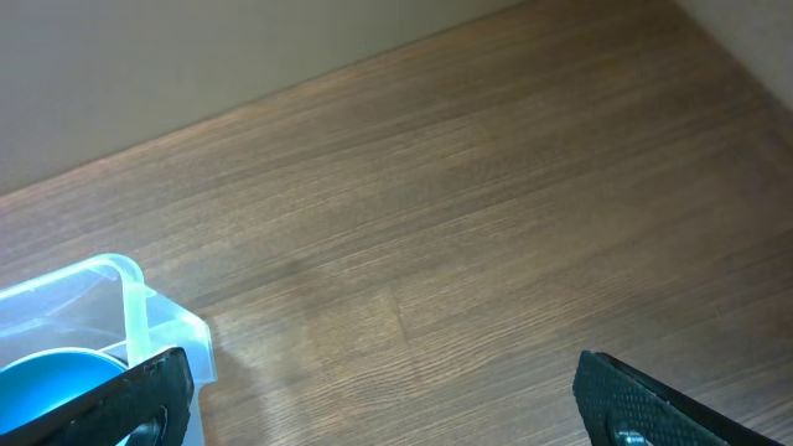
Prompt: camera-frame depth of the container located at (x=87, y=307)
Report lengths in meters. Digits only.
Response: 0.316

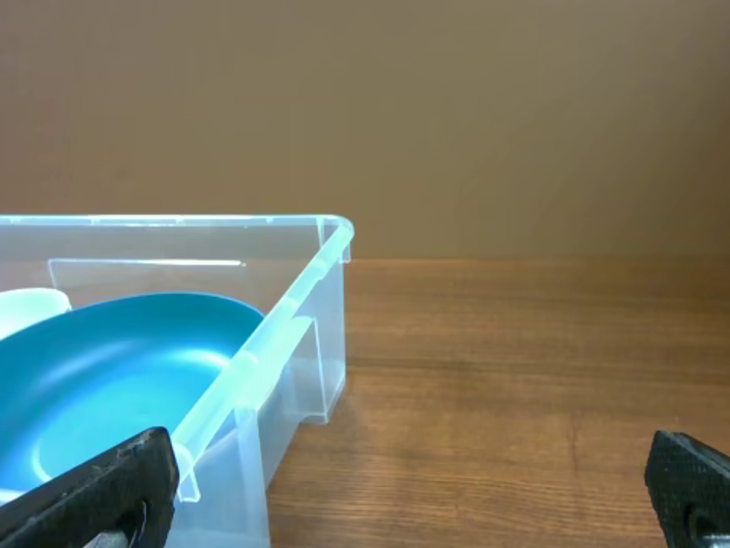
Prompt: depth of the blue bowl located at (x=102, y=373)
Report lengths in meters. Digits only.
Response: 0.370

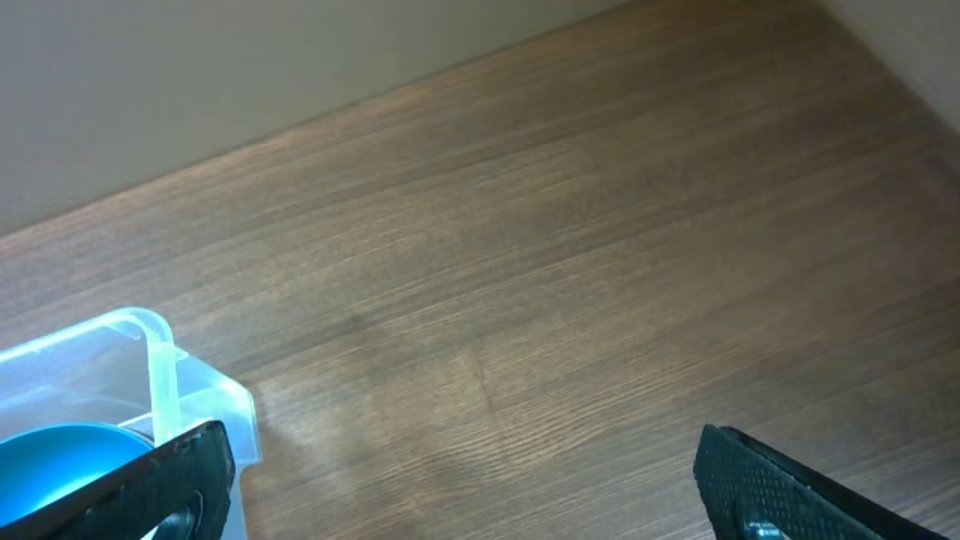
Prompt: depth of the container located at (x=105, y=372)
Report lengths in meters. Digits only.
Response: 0.314

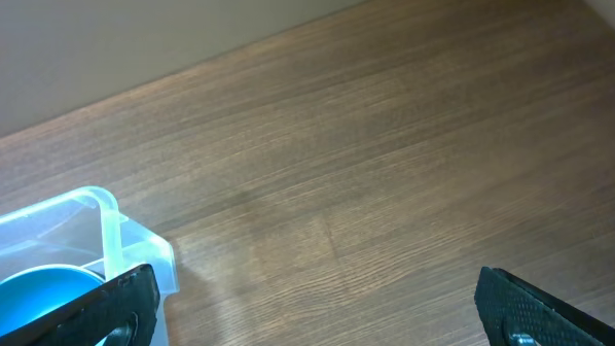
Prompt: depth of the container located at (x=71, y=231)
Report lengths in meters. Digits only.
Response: 0.316

